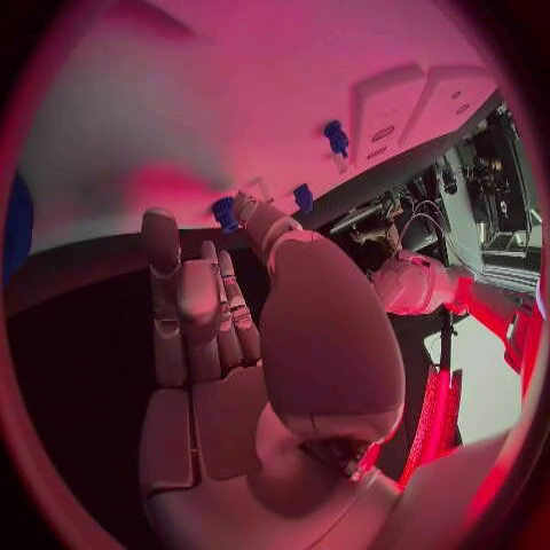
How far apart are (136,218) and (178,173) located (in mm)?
45

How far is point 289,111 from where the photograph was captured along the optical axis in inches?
2.73

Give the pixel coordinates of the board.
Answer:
[230,92]

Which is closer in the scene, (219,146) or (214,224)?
(219,146)

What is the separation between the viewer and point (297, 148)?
0.346ft

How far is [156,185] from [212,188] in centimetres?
4.4

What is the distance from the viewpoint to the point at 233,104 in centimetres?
5.4

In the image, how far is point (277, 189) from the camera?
16.1 centimetres

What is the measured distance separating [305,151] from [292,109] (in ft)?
0.159

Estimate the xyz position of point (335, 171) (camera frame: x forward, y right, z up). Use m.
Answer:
(0.170, 0.080, 0.105)

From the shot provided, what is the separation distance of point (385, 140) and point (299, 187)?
108mm

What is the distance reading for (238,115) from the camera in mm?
61

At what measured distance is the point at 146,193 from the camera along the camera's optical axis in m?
0.072

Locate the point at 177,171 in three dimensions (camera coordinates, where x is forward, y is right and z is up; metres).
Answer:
(0.074, -0.055, 0.049)

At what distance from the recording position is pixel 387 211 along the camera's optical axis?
3.551ft

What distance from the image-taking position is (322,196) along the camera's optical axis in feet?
0.814

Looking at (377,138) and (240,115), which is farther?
(377,138)

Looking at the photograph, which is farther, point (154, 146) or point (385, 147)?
point (385, 147)
